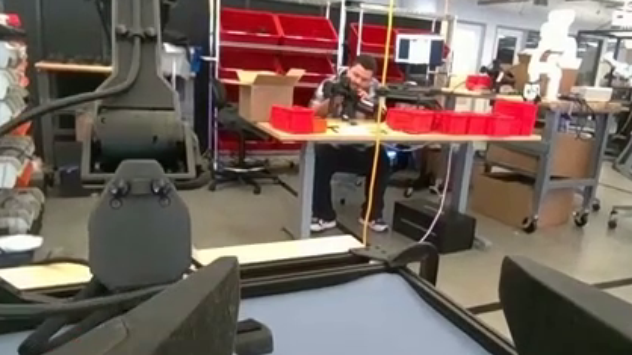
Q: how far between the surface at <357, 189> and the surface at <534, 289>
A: Approx. 3.40m.
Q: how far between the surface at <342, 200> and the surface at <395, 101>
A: Approx. 0.78m.
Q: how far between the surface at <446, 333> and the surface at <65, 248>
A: Approx. 2.62m.
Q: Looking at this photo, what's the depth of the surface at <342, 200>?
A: Approx. 3.46m.
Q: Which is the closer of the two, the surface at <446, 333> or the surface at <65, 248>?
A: The surface at <446, 333>.
